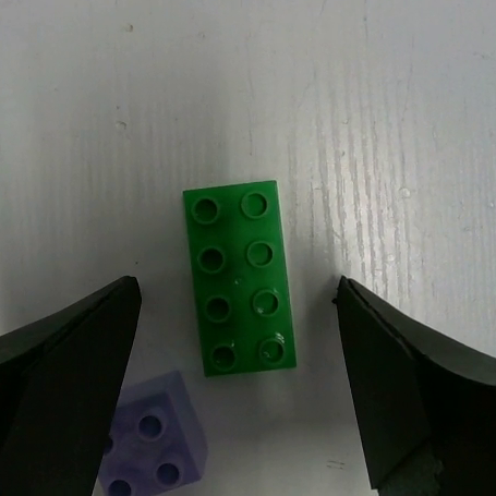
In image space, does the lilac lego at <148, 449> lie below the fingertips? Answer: Yes.
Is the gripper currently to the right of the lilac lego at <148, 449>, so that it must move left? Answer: Yes.
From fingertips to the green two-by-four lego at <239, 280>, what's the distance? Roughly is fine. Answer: 1 cm.
